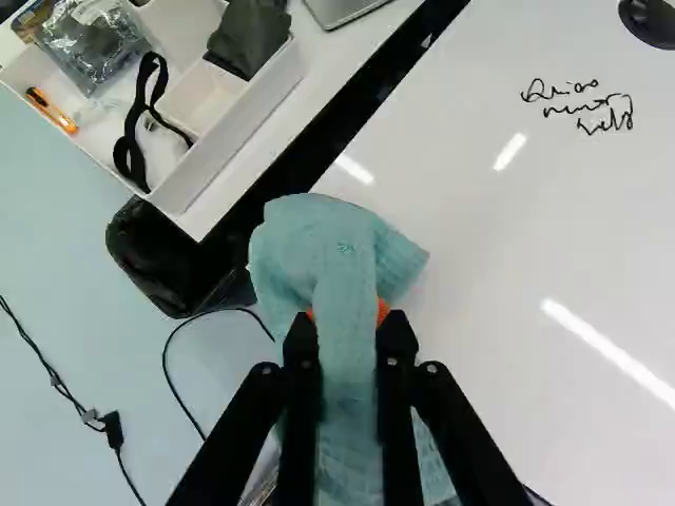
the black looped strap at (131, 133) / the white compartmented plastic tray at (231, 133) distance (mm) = 128
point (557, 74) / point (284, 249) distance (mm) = 331
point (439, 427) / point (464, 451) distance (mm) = 20
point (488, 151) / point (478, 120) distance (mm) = 34
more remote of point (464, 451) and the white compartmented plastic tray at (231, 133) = white compartmented plastic tray at (231, 133)
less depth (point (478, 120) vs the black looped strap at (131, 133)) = point (478, 120)
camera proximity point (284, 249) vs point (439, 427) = point (439, 427)
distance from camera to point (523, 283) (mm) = 206
